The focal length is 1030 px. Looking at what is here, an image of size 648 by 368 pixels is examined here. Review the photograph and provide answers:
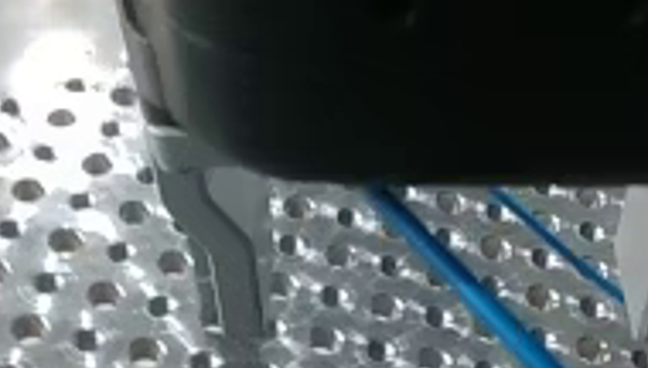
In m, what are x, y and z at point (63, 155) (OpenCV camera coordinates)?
(-0.072, -0.008, 0.293)

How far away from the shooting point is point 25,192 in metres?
0.283

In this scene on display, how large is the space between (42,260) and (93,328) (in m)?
0.025

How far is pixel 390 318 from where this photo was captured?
0.888ft

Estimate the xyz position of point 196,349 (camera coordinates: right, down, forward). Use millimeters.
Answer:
(-32, 41, 256)

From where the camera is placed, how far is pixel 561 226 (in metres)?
0.301

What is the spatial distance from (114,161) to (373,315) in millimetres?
85

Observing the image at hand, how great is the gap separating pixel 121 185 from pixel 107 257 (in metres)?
0.025

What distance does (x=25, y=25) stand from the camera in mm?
326

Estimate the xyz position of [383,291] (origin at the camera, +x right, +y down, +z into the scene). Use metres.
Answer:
(0.016, 0.029, 0.276)

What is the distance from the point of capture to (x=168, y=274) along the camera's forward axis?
271 millimetres

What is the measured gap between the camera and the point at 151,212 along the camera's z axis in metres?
0.284

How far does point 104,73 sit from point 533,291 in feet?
0.467

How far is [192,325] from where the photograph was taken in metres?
0.261

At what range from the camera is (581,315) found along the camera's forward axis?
281mm

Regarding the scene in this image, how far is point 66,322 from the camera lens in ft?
0.844
